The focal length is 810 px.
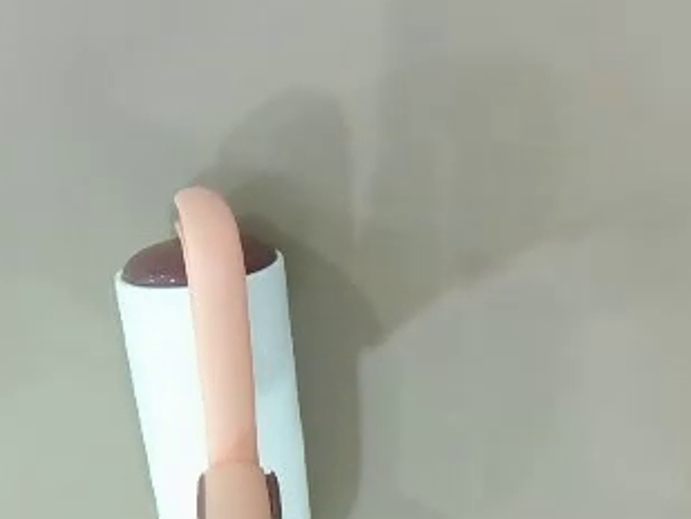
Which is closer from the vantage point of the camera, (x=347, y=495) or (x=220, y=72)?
(x=220, y=72)

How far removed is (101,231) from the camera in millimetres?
242

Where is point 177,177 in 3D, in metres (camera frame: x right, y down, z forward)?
(-0.048, -0.024, 0.233)

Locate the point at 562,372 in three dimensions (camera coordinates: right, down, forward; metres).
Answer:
(0.062, 0.031, 0.225)

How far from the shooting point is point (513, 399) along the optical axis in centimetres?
23.0

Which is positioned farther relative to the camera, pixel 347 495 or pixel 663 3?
pixel 347 495

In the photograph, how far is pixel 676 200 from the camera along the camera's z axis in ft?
0.68

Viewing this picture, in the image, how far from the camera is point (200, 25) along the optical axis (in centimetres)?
21.9

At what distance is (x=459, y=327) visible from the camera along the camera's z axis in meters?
0.23

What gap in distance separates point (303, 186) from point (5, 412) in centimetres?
13.9

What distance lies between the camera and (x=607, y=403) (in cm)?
22.4

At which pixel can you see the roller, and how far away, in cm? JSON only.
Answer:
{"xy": [213, 390], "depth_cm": 16.6}

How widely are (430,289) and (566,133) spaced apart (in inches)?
2.26

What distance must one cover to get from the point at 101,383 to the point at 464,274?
0.404 ft

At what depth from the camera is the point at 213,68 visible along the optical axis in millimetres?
222

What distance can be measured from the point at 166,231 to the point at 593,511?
0.509ft

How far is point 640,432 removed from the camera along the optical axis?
22.4 cm
